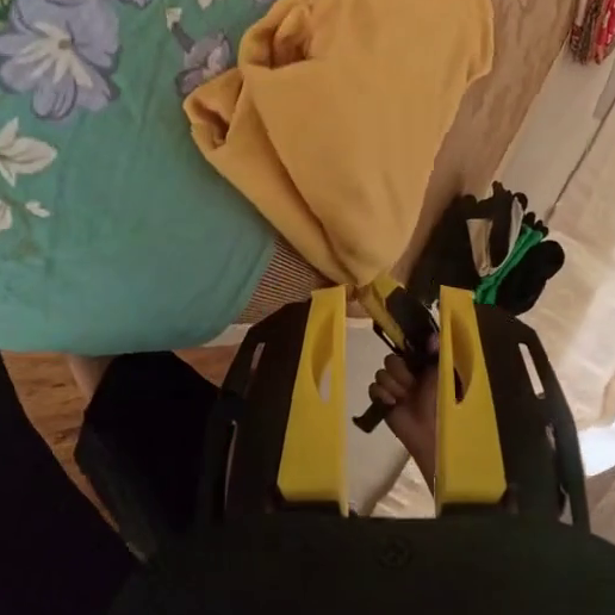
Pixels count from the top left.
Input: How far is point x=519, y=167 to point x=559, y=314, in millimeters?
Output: I'd say 493 millimeters.
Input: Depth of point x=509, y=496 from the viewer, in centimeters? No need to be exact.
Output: 5 centimeters or so.
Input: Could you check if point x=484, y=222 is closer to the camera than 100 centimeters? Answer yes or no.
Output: Yes
